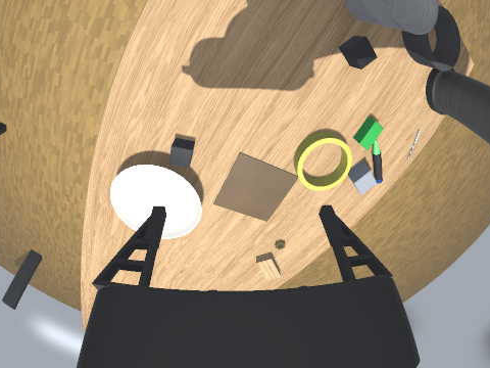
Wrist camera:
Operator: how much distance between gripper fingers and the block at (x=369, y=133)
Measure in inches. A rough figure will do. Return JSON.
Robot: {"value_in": 10}
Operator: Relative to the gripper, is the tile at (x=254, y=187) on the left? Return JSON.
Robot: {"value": false}
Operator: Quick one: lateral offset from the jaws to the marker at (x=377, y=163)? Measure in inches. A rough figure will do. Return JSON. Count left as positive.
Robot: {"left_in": -10}
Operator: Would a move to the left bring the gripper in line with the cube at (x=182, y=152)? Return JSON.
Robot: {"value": true}
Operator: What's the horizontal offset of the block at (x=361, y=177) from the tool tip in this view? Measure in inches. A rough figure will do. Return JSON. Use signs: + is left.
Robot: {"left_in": -8}
